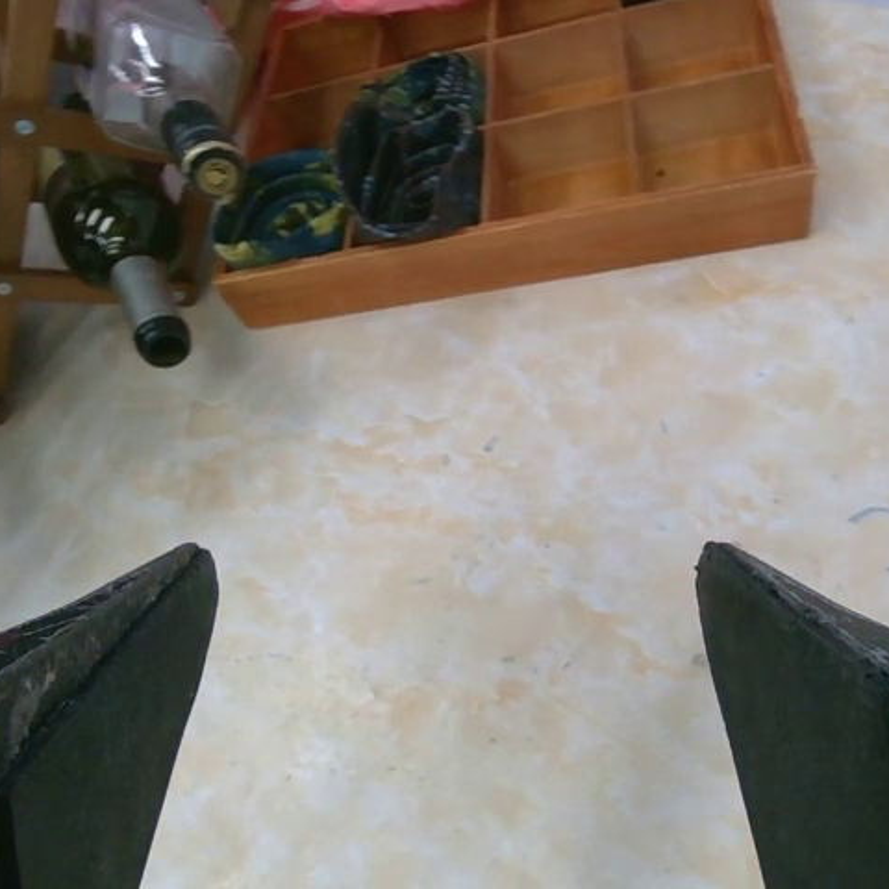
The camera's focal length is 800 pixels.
If the wrist turned the camera away from the wine rack at (6, 115), would it be turning right or left? right
To bring the wine bottle at (115, 223) and the gripper together by moving only the wine bottle at (115, 223), which way should it go in the camera view: left or right? right
If the wine bottle at (115, 223) were slid sideways to the nearer side edge of the photo, which edge would it reach, right or left? left
